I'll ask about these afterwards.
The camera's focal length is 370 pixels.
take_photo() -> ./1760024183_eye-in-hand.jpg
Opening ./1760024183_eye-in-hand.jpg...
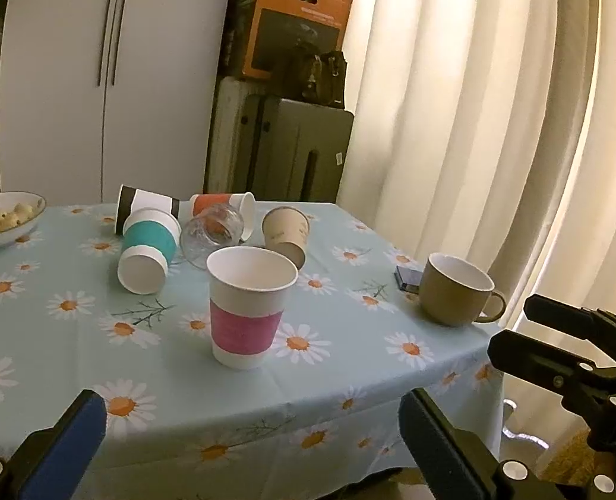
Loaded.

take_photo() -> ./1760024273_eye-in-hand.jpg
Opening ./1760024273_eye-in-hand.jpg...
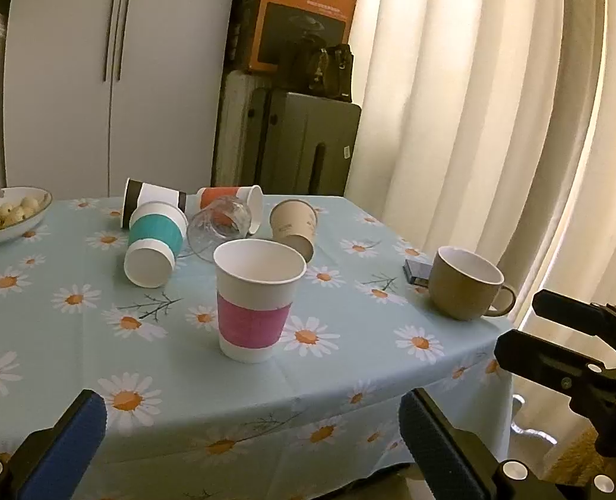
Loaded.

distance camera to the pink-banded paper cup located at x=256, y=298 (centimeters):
27.2
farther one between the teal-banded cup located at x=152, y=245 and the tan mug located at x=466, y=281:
tan mug
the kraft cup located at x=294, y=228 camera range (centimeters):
47.4
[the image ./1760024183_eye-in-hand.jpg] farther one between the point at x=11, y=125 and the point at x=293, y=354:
point at x=11, y=125
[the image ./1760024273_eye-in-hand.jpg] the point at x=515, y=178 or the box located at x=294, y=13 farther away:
box located at x=294, y=13
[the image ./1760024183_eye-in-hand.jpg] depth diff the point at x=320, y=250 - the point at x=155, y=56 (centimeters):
-77.1
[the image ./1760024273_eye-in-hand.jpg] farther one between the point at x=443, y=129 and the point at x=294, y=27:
point at x=294, y=27
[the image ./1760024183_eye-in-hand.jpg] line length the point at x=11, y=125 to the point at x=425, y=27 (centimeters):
167.8
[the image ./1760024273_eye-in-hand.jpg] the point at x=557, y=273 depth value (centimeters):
80.7
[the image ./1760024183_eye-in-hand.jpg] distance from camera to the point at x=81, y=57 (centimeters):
118.9
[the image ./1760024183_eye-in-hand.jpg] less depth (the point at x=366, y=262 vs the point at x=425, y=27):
point at x=366, y=262
